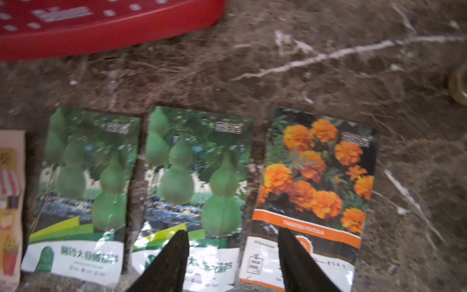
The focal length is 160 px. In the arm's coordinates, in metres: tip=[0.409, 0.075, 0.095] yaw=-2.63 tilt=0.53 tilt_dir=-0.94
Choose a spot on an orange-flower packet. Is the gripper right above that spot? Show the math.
Orange-flower packet: pixel (318, 178)
Going straight down, the gripper lands at: (238, 202)
Offset right in the image ≈ 0.084 m
Offset up in the image ≈ 0.024 m
Image right, in the arm's axes = (cos(yaw), sin(yaw)) = (cos(-2.63), sin(-2.63)) = (-0.872, -0.490)
Image up, in the arm's axes = (-sin(yaw), cos(yaw)) = (0.490, -0.872)
Move = offset right · image right + offset up · image up = 0.084 · (-0.872, -0.490) + 0.024 · (0.490, -0.872) = (-0.061, -0.062) m
Target = tip + move = (0.409, 0.075) + (-0.061, -0.062) = (0.348, 0.013) m
Length of the move = √((-0.061)² + (-0.062)²) = 0.087 m
Lined up (within 0.02 m)? 0.087 ≥ 0.02, so no
